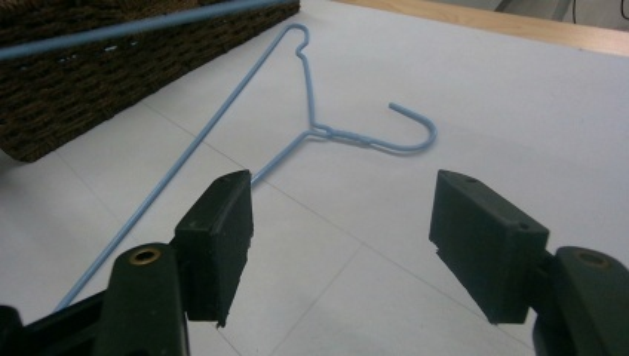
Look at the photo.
Prompt: distance camera pixel [349, 163]
A: 123 millimetres
B: 248 millimetres
Response: B: 248 millimetres

Prompt: I'd like to know how much farther pixel [166, 135] is than pixel [309, 211] from where the camera is.
A: 131 millimetres
B: 390 millimetres
C: 76 millimetres
D: 225 millimetres
Response: C: 76 millimetres

Prompt: Depth to pixel [405, 251], please.
A: 328 millimetres
B: 551 millimetres
C: 195 millimetres
Response: C: 195 millimetres

Prompt: Pixel [374, 171]: more than 200 millimetres from the lens or not?
A: Yes
B: No
Response: A: Yes

